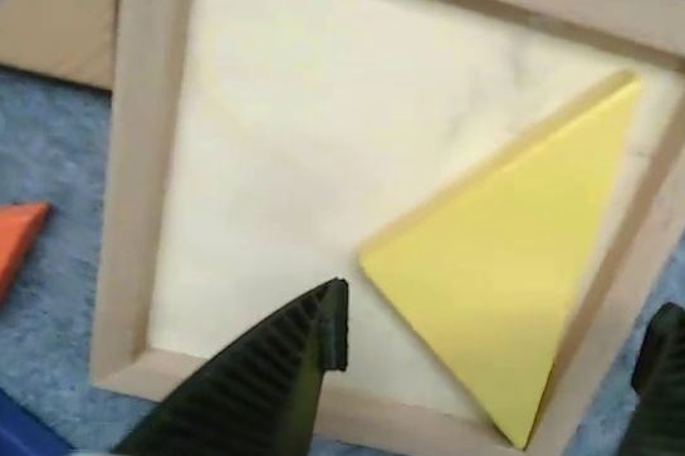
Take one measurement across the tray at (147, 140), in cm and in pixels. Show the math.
Real size ≈ 12.0 cm
Edges: (113, 115), (678, 241)
Apparent size = √((678 - 113)² + (241 - 115)²) = 579 px
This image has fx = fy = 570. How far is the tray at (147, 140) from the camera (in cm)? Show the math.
Depth = focal length · real size / apparent size = 570 · 12.0 / 579 = 11.8 cm
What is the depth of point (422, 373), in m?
0.14
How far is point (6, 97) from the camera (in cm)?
12.2
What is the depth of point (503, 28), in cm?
11.1
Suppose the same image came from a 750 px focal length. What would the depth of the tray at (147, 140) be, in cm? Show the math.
Depth = focal length · real size / apparent size = 750 · 12.0 / 579 = 15.5 cm
